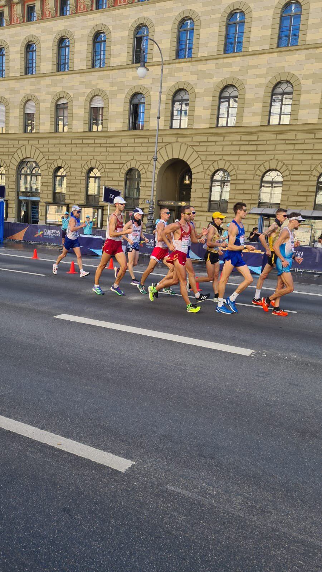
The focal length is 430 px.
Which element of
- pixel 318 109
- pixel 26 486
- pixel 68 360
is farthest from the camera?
pixel 318 109

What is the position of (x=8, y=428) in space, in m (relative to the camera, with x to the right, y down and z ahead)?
(-1.32, 1.24, 3.69)

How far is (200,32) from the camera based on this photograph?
26.0 meters

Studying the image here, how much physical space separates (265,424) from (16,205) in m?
34.1

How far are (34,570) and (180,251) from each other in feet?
21.9

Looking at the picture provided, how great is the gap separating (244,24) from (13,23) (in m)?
19.4

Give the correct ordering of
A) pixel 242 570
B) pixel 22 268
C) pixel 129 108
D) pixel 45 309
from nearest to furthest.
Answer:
pixel 242 570
pixel 45 309
pixel 22 268
pixel 129 108

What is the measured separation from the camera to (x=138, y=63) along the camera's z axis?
1120 inches

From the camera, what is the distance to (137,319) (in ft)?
24.9

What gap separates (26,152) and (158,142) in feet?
38.9

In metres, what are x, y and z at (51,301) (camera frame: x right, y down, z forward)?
(-2.26, 0.31, 8.82)

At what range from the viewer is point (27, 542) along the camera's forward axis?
8.15 ft

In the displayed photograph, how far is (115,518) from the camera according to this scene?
2.68m

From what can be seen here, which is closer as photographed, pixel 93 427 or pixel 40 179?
pixel 93 427

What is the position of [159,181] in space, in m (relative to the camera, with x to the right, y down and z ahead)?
(-0.09, -7.14, 29.08)

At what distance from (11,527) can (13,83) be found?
37355 millimetres

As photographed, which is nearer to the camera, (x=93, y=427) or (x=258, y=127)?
(x=93, y=427)

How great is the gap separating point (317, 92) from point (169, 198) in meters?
12.0

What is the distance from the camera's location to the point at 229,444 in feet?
11.8

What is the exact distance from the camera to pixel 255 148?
25.0 m

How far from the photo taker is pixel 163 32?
89.3ft

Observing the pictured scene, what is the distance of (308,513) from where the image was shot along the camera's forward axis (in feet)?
9.25

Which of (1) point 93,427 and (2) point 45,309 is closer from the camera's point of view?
(1) point 93,427
